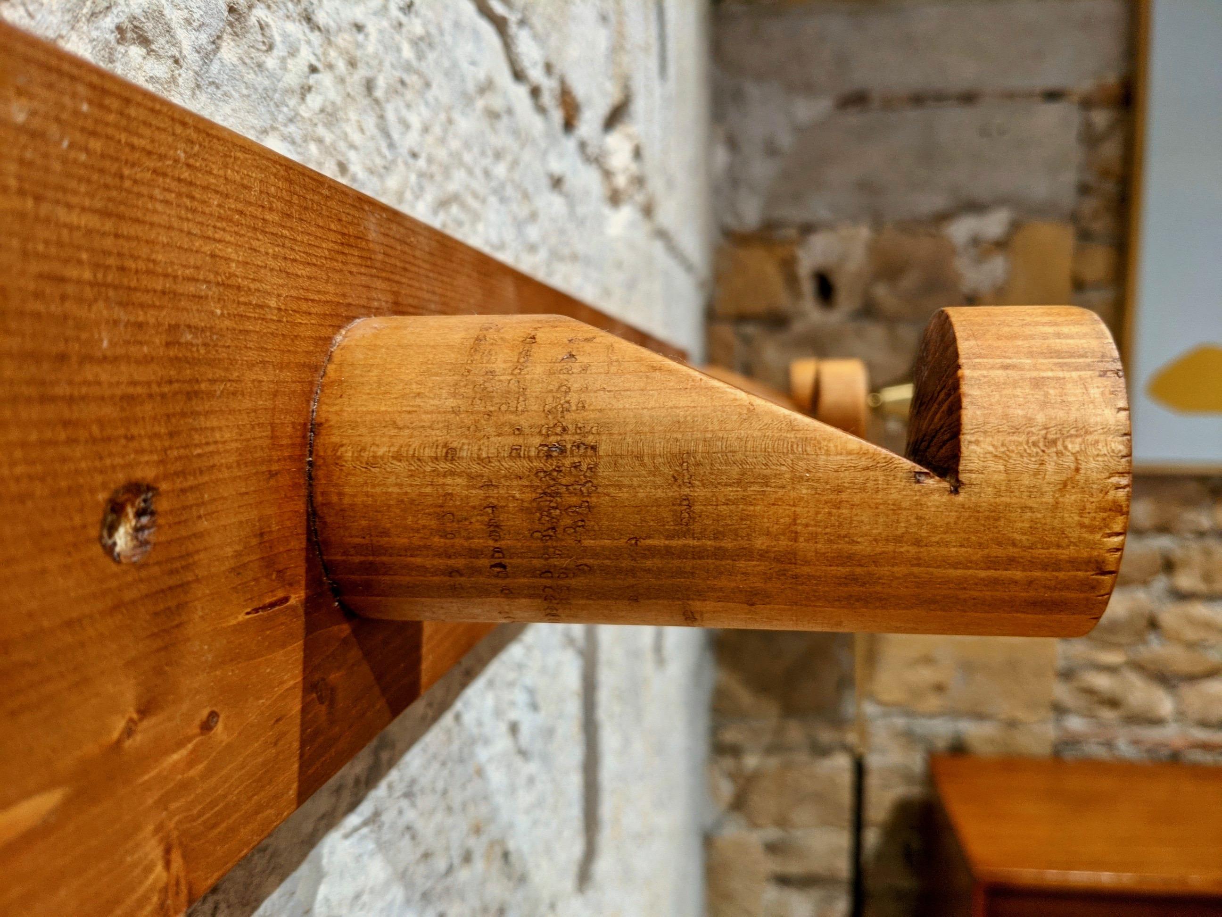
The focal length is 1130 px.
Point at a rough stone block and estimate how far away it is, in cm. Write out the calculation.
Location: (929, 164)
Opposite edges: (772, 181), (1078, 149)
Size in pixels = √((1078 - 772)² + (181 - 149)²) = 308 px
Actual size ≈ 46.0 cm
Depth = focal length × actual size / size in pixels = 1130 × 46.0 / 308 = 168.8 cm
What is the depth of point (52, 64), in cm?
40.3
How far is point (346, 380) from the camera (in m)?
0.483
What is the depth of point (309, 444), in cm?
48.0
